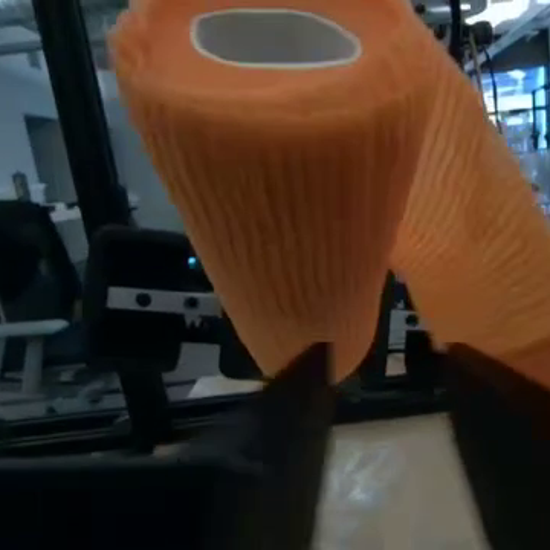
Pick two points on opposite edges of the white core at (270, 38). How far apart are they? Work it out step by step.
Real span ≈ 2.4 cm
Edges: (193, 38), (355, 38)
Span in the image = 355 - 193 = 162 px
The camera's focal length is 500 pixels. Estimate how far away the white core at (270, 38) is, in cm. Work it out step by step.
Distance from the camera = focal length * real span / span in the image = 500 * 2.4 / 162 = 7.4 cm
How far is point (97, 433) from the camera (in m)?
0.584
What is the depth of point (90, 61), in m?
0.490
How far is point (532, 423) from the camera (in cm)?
6.8
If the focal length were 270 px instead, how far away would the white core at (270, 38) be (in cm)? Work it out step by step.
Distance from the camera = focal length * real span / span in the image = 270 * 2.4 / 162 = 4.0 cm
